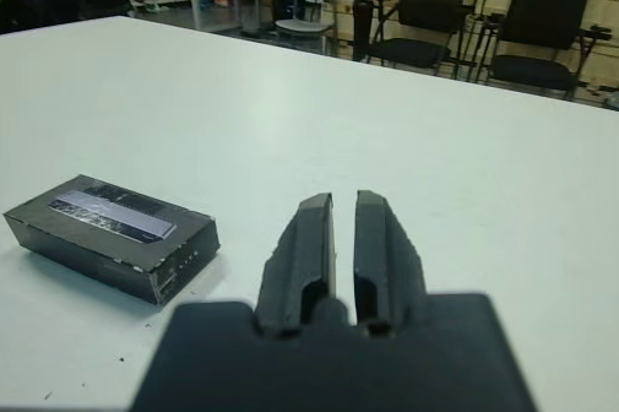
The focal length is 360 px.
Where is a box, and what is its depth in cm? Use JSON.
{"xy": [121, 258], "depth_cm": 19.8}
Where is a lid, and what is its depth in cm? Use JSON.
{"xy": [109, 210], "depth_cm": 23.0}
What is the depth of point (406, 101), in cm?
50.7
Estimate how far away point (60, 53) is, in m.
0.576
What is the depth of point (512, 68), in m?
2.108
